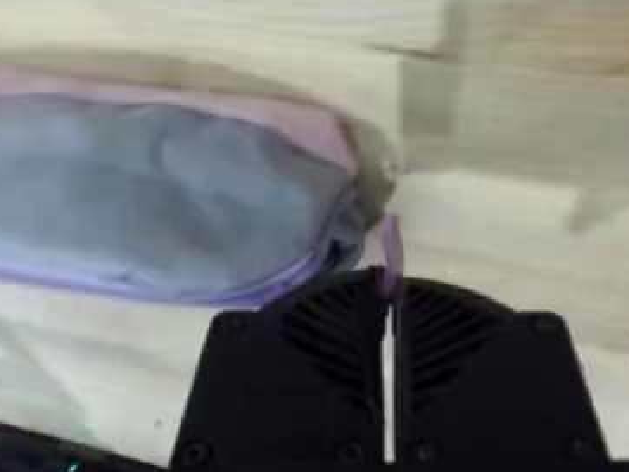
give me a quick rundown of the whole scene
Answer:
A soft grey pouch with pink and purple edges lies on a pale wooden surface. A black gripper comes in from the bottom with its tips by the end of the pouch, pinching a small purple tab. A dark object with a small green light is in the bottom left corner.
Tell which is farther away: point column 510, row 147 or point column 144, row 379. Tell me briefly.
Answer:
Point column 144, row 379 is the more distant one.
Which is nearer in depth, point column 90, row 312 or point column 296, row 94? Tell me briefly.
Answer:
That's point column 296, row 94.
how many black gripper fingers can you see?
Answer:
two
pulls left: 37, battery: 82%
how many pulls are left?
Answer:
37 pulls
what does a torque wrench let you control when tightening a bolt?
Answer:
how much torque is applied
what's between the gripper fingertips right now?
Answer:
a small purple strip or tab
Is point column 586, row 199 out past 7 inches from the camera? Yes or no?
Answer:
Yes.
